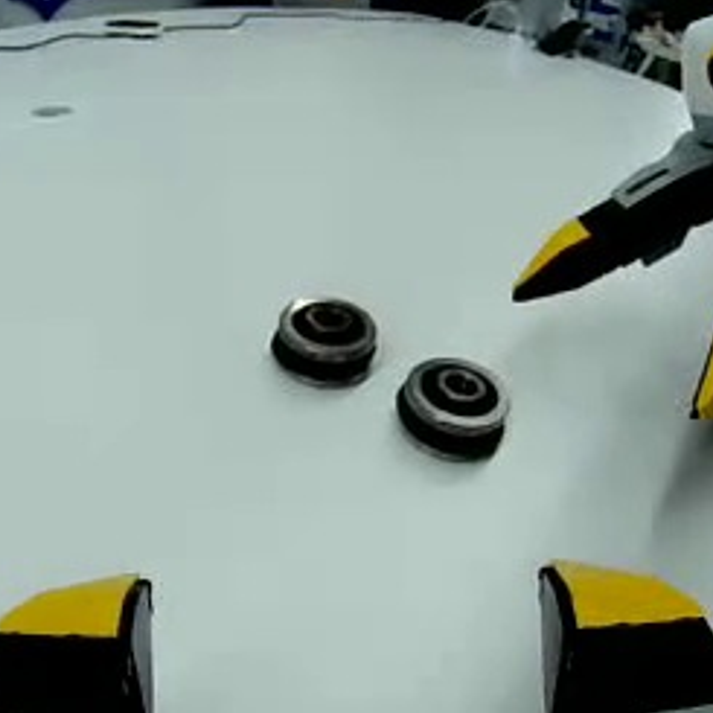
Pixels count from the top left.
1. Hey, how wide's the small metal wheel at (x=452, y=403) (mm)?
41
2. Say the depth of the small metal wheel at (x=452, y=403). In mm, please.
223
